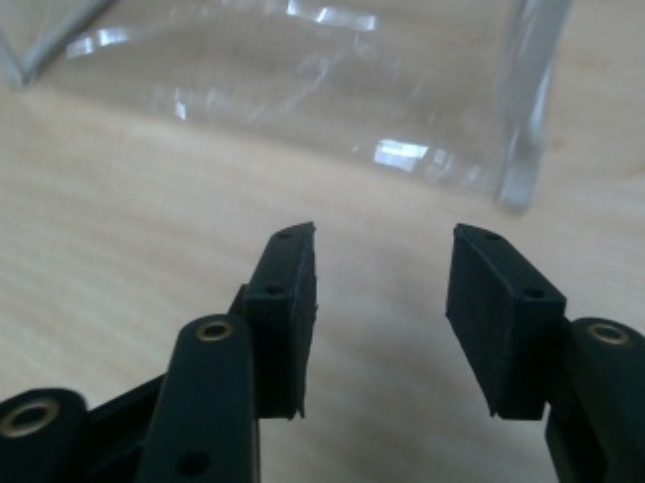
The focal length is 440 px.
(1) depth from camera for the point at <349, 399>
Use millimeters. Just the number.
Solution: 130
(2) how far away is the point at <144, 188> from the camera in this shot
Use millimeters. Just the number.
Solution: 179
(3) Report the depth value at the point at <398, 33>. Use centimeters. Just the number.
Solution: 22.0
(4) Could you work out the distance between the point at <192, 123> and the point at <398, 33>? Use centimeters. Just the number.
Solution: 11.3
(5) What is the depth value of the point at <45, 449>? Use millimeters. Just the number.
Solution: 49
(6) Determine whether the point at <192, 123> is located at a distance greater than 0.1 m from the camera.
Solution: Yes.
